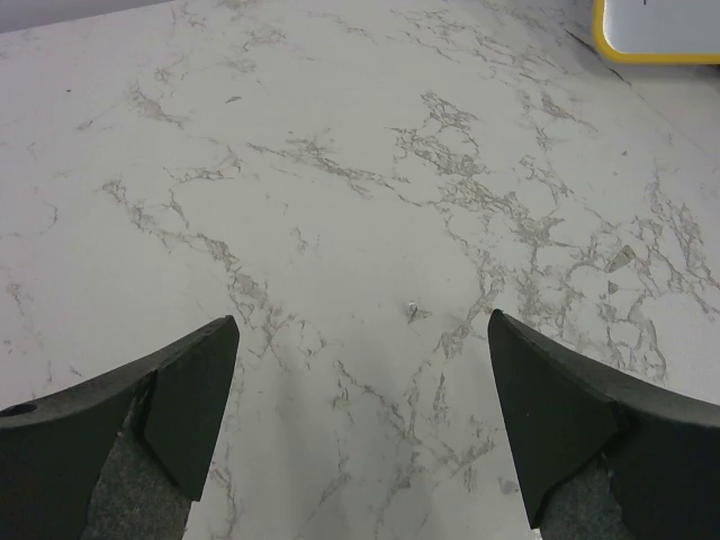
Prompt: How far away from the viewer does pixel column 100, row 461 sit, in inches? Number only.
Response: 2.9

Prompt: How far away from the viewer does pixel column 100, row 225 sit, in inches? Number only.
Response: 11.0

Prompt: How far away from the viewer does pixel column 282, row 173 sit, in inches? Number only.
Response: 11.8

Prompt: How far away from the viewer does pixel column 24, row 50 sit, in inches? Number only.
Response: 15.1

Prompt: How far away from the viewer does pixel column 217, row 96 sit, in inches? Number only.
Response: 13.6

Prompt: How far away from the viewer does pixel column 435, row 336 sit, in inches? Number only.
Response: 9.3

